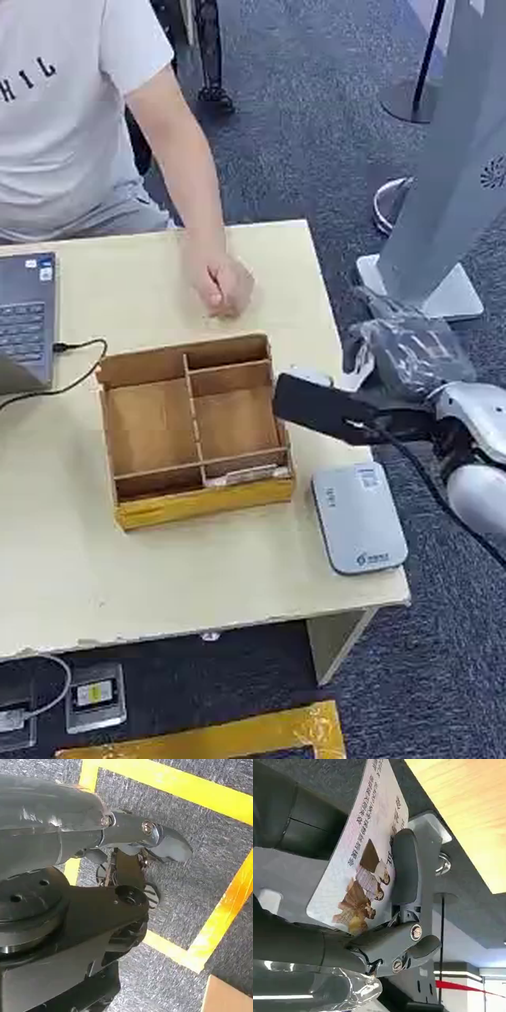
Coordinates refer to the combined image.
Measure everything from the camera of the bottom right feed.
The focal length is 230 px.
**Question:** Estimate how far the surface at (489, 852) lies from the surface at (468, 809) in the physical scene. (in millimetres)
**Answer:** 111 mm

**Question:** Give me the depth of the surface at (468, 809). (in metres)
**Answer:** 0.307 m

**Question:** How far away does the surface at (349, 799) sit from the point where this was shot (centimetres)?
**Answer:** 129.7 cm

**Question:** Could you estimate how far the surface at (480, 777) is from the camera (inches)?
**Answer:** 10.3 in

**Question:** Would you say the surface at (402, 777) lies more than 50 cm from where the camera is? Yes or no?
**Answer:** yes

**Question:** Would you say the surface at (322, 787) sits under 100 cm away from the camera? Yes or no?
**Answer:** no

